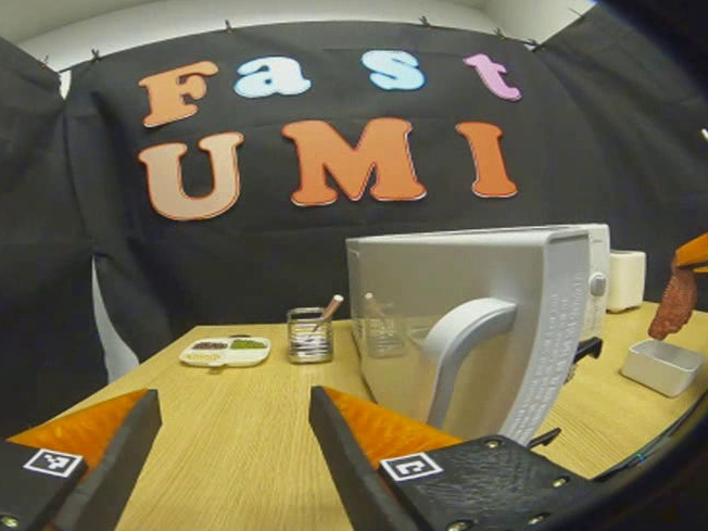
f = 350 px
- What is the depth value of the spot at pixel [412, 450]? Tell me briefly.
- 4.0 in.
- What's the camera's distance to the spot at pixel [320, 194]? Tell me briefly.
- About 37.0 in.
- Is the spot at pixel [168, 210] less than 82 in away from where the picture was taken?
- yes
